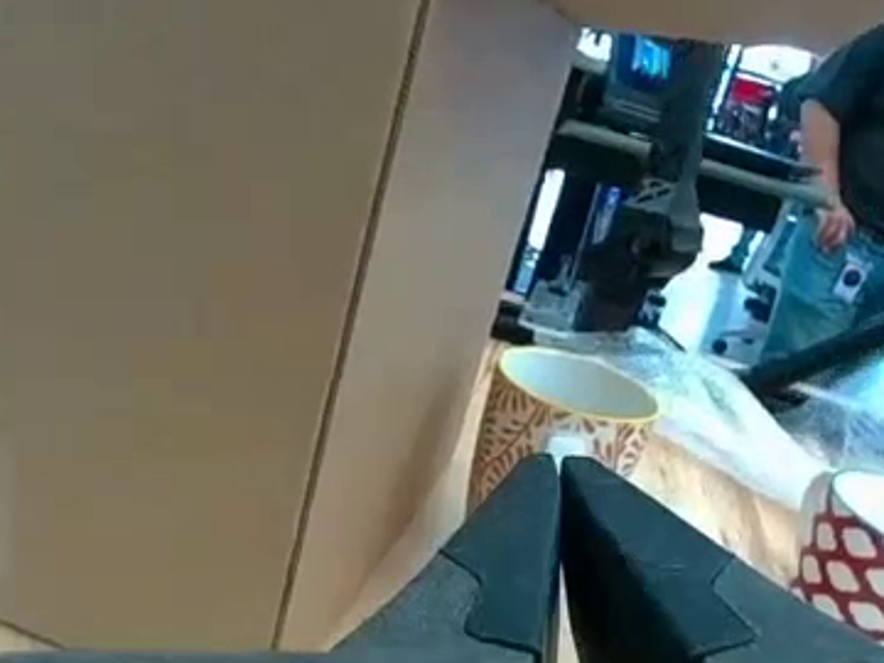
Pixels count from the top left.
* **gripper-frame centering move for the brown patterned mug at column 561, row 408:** Right: 0.018 meters, down: 0.080 meters.
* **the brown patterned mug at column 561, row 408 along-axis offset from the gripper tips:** 0.213 meters.
